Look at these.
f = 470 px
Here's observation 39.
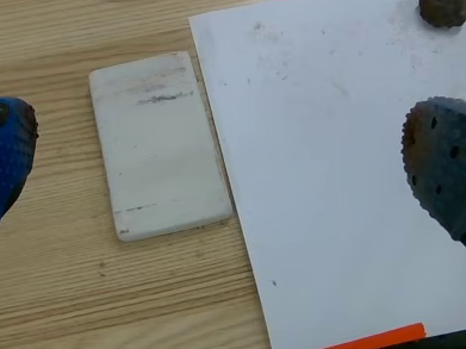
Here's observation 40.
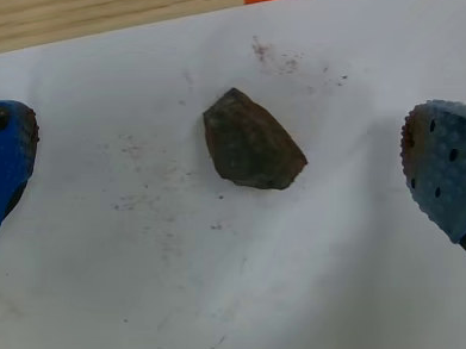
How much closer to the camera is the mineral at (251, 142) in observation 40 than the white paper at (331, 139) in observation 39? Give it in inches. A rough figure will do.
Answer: 6 inches.
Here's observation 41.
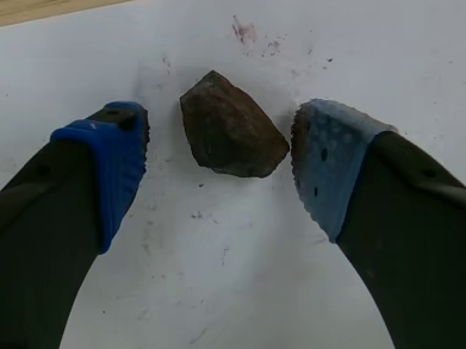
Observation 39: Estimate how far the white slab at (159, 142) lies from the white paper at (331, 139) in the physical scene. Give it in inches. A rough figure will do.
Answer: 4 inches.
